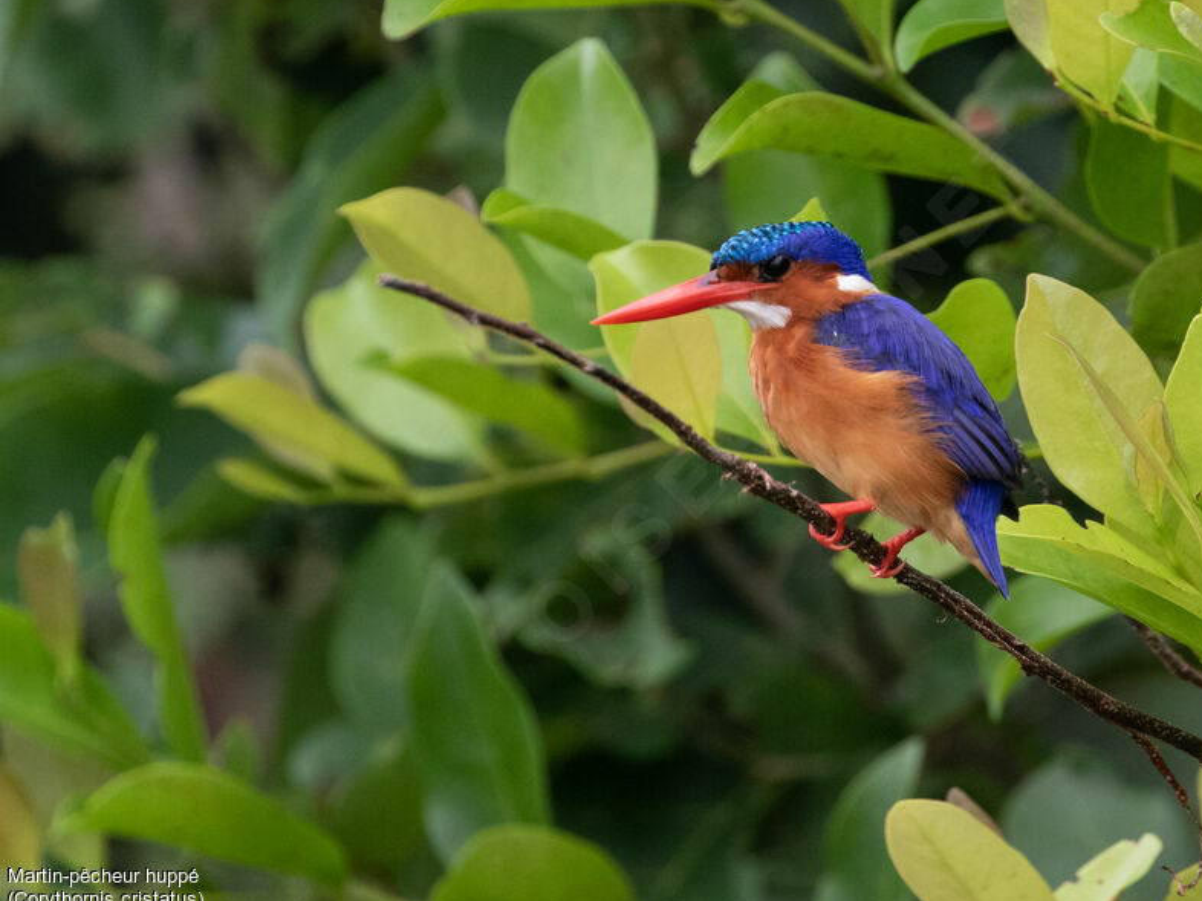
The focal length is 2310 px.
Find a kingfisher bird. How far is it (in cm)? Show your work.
Pixel: (860, 387)
Edges: (722, 247), (1007, 594)
Apparent size = √((1007 - 722)² + (594 - 247)²) = 449 px
Actual size ≈ 9.0 cm
Depth = focal length · actual size / apparent size = 2310 · 9.0 / 449 = 46.3 cm
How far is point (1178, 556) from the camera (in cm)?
45.2
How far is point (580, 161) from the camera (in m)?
0.59
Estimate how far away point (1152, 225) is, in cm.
56.5
